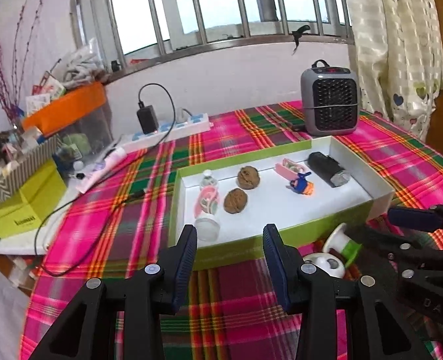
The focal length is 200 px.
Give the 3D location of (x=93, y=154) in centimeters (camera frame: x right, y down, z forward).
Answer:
(-38.0, -7.3, 51.4)

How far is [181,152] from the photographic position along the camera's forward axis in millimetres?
412

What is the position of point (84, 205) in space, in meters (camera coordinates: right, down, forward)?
(-0.261, 0.049, 0.320)

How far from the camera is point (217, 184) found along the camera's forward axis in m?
0.290

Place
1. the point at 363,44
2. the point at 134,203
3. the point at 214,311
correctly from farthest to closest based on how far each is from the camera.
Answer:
the point at 363,44 > the point at 134,203 > the point at 214,311

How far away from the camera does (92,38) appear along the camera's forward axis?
1.478 feet

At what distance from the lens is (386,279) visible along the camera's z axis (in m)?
0.123

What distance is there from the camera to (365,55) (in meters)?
0.494

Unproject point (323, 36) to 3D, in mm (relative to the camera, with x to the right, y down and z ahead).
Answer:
(357, -510, 519)

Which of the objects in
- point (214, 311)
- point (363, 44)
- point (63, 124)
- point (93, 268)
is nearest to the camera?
point (214, 311)

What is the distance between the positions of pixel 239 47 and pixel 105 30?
1.627 feet

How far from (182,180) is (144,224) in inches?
3.25

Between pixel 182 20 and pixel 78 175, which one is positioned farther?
pixel 182 20

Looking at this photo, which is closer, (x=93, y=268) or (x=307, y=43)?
(x=93, y=268)

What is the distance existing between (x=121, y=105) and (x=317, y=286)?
0.719m

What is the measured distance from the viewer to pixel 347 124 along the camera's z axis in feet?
1.046

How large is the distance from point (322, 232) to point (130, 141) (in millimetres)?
476

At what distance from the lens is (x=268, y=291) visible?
15.4 cm

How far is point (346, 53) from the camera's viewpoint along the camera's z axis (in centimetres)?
54.7

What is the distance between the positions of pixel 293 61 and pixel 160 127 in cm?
48.7

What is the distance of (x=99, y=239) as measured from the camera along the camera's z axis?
0.246m

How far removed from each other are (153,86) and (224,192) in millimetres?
499
